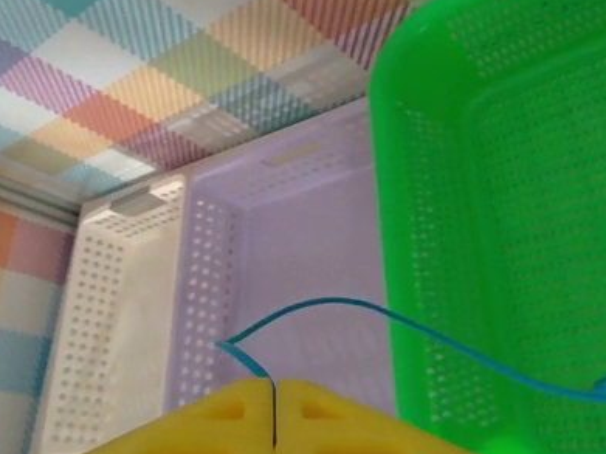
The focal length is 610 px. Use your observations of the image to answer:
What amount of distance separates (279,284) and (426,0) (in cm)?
30.3

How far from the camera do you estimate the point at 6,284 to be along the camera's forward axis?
905 mm

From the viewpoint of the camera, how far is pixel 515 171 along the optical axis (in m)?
0.490

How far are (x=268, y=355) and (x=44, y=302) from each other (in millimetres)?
509

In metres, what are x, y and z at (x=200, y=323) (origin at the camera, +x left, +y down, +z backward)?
(0.103, 0.095, -0.611)

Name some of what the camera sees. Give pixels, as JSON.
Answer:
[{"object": "blue cable", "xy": [445, 340]}]

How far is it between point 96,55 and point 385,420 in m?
0.608

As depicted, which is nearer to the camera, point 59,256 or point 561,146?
point 561,146

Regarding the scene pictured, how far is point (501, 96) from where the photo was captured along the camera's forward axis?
0.518 metres

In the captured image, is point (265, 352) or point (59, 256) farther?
point (59, 256)

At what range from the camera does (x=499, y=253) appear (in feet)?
1.573

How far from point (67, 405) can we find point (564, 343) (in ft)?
1.767

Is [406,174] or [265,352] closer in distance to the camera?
[406,174]

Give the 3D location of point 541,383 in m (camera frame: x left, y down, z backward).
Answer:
(-0.158, 0.104, -0.424)

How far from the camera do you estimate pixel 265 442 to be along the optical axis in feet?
0.240

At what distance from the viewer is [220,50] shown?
0.595 metres

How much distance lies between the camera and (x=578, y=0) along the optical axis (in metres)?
0.449

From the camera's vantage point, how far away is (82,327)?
0.735 metres
